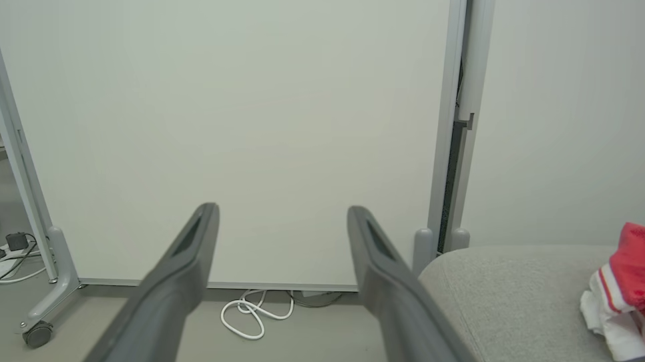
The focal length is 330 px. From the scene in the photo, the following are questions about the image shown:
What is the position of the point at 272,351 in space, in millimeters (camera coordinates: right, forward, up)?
(-116, 731, -398)

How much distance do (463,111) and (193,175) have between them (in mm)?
603

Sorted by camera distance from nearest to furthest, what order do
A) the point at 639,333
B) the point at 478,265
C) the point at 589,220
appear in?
the point at 639,333, the point at 478,265, the point at 589,220

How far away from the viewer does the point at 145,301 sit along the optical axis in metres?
0.065

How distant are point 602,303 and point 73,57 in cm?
94.6

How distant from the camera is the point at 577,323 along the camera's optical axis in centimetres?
32.6

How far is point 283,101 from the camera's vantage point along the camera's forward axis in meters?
0.690

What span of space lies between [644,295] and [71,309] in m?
1.160

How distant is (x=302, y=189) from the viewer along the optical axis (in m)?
0.756

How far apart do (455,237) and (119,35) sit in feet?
2.817

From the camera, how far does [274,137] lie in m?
0.715

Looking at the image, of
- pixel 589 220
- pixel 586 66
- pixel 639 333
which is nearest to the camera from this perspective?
pixel 639 333

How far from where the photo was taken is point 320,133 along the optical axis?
0.713 meters

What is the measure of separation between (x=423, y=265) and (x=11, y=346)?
1.053 meters

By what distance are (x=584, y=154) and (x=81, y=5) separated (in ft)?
3.556

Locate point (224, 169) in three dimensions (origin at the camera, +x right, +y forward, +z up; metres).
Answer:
(-0.227, 0.740, 0.028)

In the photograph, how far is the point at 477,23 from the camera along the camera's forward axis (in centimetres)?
64.7

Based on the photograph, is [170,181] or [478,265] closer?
[478,265]

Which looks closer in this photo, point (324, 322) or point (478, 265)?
point (478, 265)

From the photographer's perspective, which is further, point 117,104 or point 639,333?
point 117,104

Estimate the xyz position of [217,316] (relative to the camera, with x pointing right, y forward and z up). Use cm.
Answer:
(-28.1, 83.1, -36.3)

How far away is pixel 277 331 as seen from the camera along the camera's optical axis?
792 millimetres

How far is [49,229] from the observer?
2.616ft
